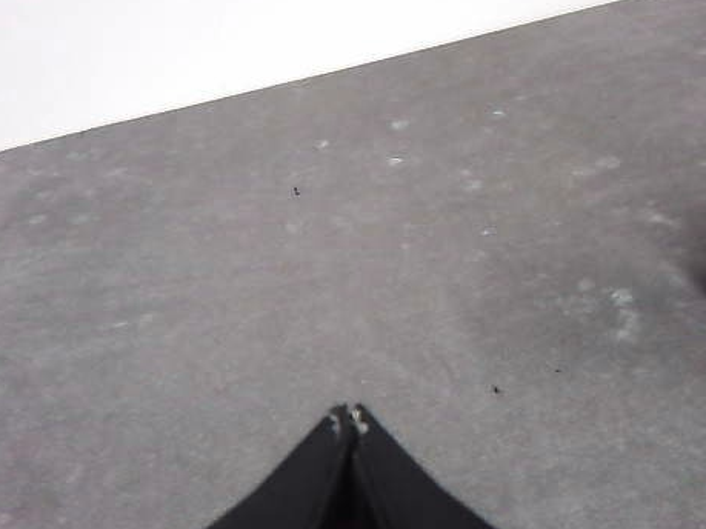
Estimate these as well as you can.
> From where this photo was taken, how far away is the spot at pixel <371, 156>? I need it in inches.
Around 21.1 in
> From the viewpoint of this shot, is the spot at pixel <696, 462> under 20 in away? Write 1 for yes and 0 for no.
1
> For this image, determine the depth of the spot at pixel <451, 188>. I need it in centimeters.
Around 46.5 cm
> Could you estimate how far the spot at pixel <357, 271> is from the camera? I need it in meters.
Around 0.399 m
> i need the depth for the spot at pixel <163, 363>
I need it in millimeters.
Around 360 mm
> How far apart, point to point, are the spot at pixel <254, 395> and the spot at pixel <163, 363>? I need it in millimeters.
Around 64 mm
